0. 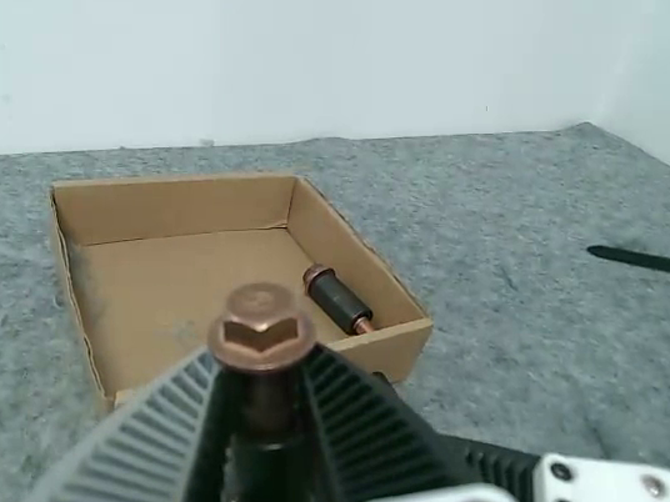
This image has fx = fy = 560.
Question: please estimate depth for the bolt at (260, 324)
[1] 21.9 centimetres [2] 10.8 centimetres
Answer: 2

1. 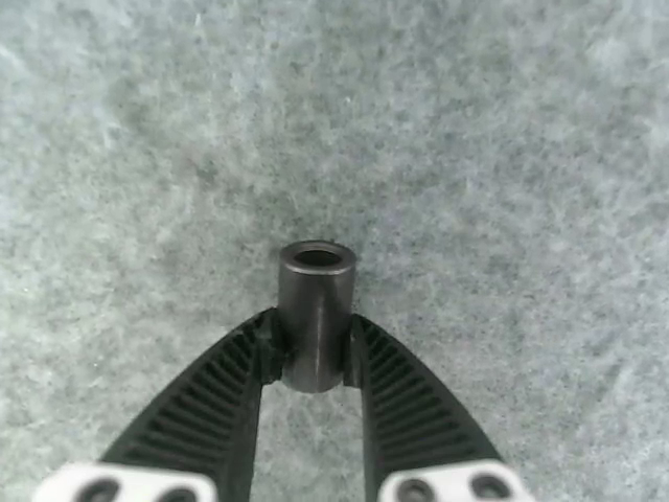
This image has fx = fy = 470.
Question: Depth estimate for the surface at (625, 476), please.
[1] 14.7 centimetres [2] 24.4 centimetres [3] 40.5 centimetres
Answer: 1

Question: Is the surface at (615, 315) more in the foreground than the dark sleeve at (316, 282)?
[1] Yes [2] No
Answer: 2

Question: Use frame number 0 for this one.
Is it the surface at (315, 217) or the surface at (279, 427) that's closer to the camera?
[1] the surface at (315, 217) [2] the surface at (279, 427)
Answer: 2

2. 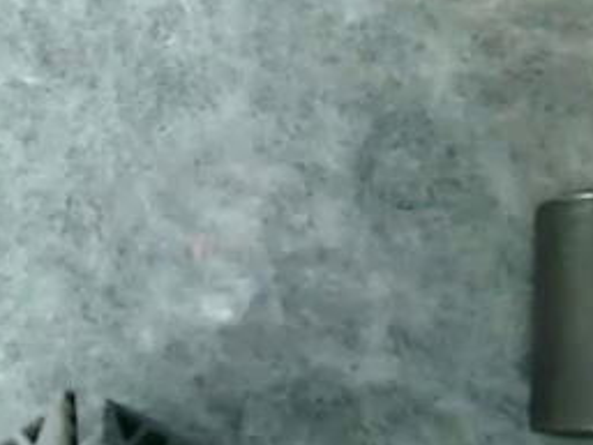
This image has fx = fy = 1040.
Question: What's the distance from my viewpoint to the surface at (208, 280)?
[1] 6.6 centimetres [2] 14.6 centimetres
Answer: 2

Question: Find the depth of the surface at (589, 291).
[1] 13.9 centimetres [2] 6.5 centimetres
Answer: 1

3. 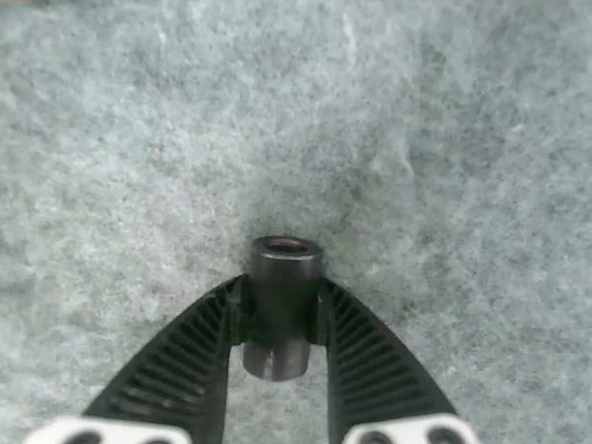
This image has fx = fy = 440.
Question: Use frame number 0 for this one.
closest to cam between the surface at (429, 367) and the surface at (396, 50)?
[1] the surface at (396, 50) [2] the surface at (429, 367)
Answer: 2

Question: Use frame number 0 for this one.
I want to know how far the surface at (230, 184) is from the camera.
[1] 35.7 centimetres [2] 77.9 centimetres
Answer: 1

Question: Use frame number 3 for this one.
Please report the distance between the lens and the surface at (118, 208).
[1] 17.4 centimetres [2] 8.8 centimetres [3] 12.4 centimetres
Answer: 3

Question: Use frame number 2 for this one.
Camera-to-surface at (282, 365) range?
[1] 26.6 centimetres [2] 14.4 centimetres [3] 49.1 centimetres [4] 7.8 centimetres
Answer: 2

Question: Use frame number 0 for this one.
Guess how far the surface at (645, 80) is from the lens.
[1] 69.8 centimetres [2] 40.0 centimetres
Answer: 1

